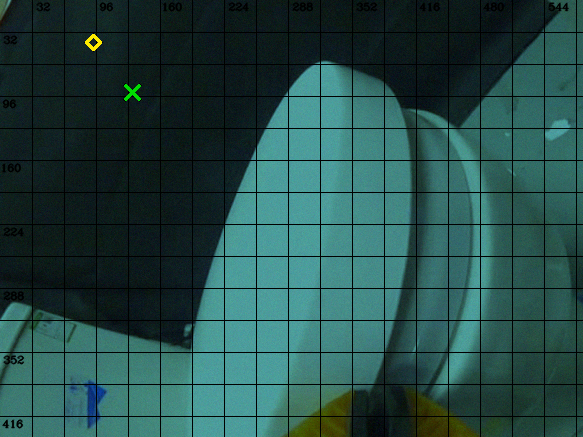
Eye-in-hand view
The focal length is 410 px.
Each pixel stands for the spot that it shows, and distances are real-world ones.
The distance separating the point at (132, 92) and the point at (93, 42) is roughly 177 millimeters.
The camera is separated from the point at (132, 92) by 870 millimeters.
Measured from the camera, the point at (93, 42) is 780 millimeters away.
